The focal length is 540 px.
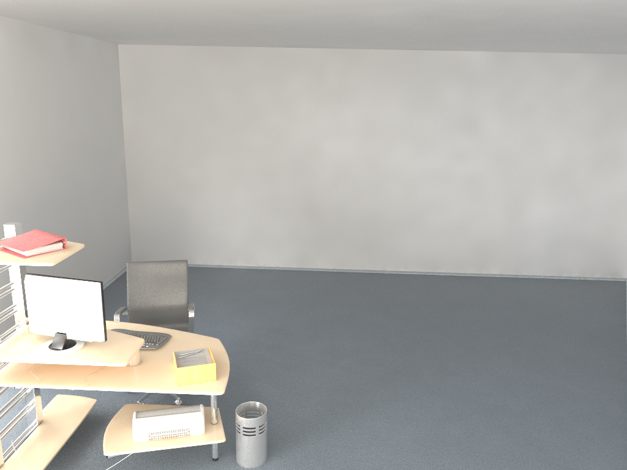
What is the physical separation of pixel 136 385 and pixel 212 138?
4690mm

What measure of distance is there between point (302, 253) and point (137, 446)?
14.9 feet

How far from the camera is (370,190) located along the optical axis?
7392 millimetres

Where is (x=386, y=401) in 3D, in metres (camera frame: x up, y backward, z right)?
(-1.35, -4.40, 0.59)

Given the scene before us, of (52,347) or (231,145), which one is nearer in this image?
(52,347)

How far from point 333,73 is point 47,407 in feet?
16.6

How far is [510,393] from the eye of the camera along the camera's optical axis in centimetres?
456

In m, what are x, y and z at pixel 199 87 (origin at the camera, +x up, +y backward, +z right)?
(1.95, -7.15, -1.49)

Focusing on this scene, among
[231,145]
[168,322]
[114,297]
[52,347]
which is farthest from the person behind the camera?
[231,145]

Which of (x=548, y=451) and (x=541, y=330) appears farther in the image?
(x=541, y=330)

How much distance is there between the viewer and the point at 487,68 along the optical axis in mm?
6949

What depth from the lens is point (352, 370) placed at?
16.1 ft

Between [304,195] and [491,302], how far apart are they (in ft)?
9.20

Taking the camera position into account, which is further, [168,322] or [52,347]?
[168,322]

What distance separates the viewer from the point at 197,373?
10.4 feet

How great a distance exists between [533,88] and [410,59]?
5.34 feet

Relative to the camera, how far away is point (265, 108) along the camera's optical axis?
23.6 ft

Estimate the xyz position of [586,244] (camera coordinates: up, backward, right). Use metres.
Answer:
(-0.13, -7.46, 3.75)

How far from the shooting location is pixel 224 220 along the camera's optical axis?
758cm

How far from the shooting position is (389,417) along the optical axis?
4184mm

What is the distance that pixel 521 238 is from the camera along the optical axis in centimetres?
748

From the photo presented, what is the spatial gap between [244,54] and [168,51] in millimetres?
983

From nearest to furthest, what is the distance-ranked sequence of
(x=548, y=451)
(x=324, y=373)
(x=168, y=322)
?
(x=548, y=451) < (x=168, y=322) < (x=324, y=373)
